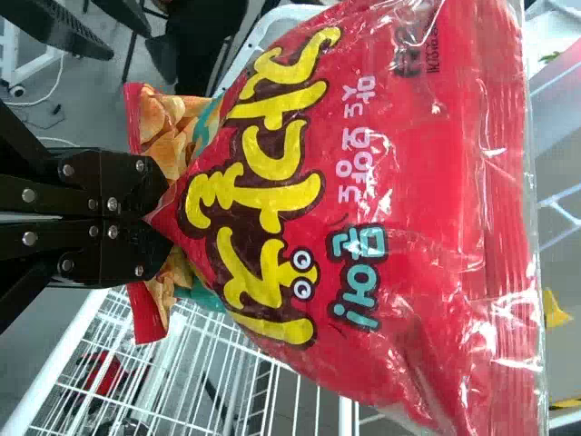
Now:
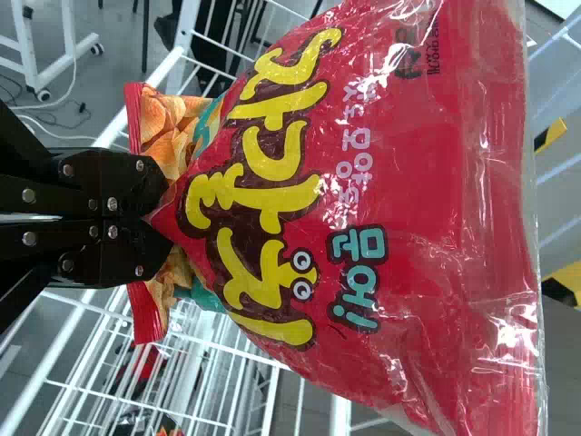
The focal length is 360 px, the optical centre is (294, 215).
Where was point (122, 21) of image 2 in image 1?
[105, 29]
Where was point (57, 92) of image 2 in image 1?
[34, 89]
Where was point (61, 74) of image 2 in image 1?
[38, 72]
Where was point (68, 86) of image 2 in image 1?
[45, 85]
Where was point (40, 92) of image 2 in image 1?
[14, 87]
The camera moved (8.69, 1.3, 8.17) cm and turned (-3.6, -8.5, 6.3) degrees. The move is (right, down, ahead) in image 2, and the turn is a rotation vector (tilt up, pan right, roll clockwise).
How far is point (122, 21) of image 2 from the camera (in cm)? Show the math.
Match in image 1: (105, 29)
Lens distortion: small
Corrected for the turn = (105, 29) rotated by (3.6, 8.5, -6.3) degrees = (145, 32)
Shift in x = 145 - 122 = 23 px
Pixels from centre = 145 - 294 = -149 px
Depth = (focal length · move right - pixels from centre · move ahead) / shift = (360 · 8.69 - (-149) · 8.17) / 23 = (3128.4 - (-1217.33)) / 23 = 4345.73 / 23 = 188.9 cm
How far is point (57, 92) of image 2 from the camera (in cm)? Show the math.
Match in image 1: (34, 89)
Lens distortion: small
Corrected for the turn = (34, 89) rotated by (3.6, 8.5, -6.3) degrees = (91, 101)
Shift in x = 91 - 57 = 34 px
Pixels from centre = 91 - 294 = -203 px
Depth = (focal length · move right - pixels from centre · move ahead) / shift = (360 · 8.69 - (-203) · 8.17) / 34 = (3128.4 - (-1658.51)) / 34 = 4786.91 / 34 = 140.8 cm
